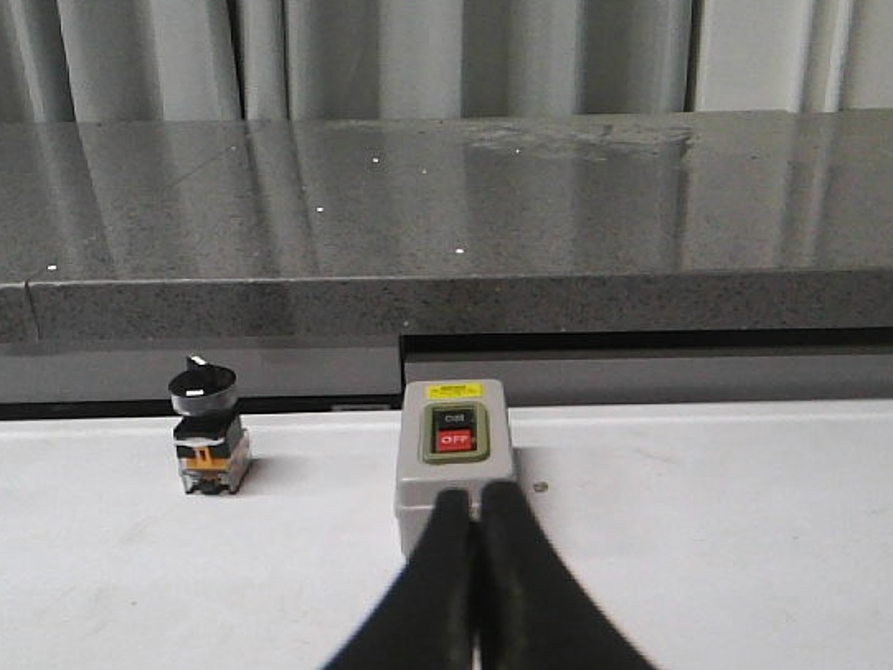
How far do you reckon the black-knobbed switch at (x=207, y=428) is from the grey box at (x=458, y=462)? (Unit: centimeters)
14.2 centimetres.
Actual length of the black-knobbed switch, please. (Unit: centimeters)
7.6 centimetres.
Estimate the distance from the camera to the grey box. (Unit: centimeters)
39.0 centimetres.
